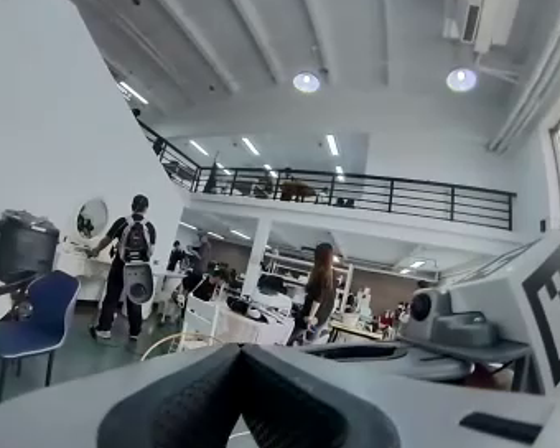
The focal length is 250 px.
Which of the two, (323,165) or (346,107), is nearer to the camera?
(346,107)

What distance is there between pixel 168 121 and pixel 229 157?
2339 mm

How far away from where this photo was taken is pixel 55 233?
1.580m

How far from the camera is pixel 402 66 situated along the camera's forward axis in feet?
14.725

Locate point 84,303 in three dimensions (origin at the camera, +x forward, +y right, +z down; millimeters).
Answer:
(2252, -2214, 945)

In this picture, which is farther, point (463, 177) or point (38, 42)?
point (463, 177)

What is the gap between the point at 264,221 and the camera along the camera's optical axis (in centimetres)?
532.7

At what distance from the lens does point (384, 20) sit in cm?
367.4

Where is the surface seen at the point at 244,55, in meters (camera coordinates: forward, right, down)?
(5.131, -0.697, -3.947)

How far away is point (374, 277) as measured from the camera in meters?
7.764

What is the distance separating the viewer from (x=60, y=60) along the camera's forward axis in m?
1.709

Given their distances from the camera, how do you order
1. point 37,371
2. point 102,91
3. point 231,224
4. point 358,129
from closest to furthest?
point 37,371, point 102,91, point 358,129, point 231,224

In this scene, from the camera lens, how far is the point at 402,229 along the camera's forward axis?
441.8 cm

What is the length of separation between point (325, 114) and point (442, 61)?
2.705 metres

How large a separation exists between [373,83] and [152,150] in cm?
496.5

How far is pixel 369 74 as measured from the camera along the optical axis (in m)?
5.040

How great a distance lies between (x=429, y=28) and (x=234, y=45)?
3940 mm

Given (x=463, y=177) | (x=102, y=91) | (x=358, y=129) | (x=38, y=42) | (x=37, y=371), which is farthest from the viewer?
(x=358, y=129)

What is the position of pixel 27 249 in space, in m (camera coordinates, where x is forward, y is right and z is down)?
(1.330, -1.937, 0.202)

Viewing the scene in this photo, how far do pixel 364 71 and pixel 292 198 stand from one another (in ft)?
10.744

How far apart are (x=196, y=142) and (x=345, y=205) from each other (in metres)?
5.102

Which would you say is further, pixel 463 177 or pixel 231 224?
pixel 231 224

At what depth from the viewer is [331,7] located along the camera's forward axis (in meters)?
3.707
